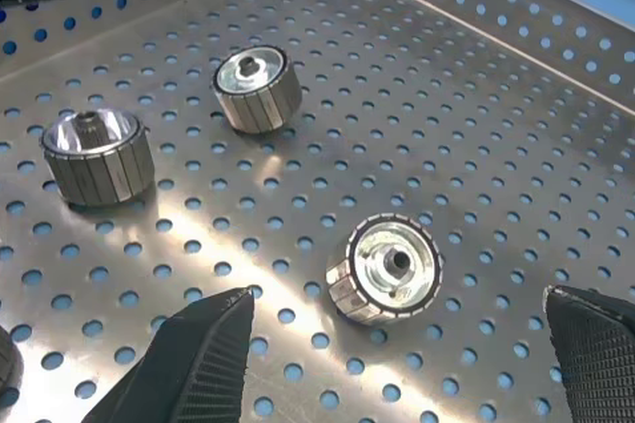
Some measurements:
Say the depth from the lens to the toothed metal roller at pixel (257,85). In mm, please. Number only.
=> 243
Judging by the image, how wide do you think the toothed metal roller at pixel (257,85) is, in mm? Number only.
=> 37
